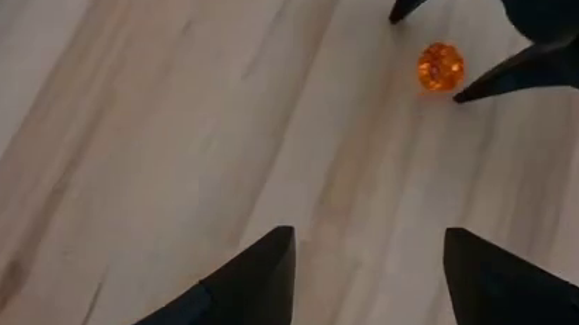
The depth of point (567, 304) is 2.5 in.
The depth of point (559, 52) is 6.2 in.
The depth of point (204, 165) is 7.4 in.
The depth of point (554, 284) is 2.8 in.
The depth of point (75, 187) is 6.9 in.
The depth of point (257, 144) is 7.6 in.
